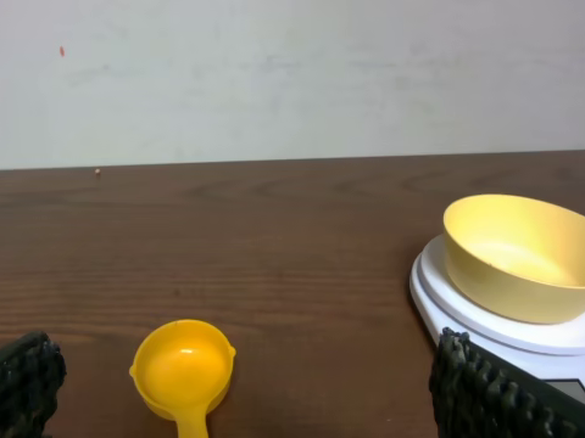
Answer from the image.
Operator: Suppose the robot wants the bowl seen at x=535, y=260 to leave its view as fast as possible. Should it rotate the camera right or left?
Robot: left
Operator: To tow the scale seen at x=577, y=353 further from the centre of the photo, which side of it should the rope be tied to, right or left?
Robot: right
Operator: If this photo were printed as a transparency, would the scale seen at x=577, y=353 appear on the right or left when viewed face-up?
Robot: right
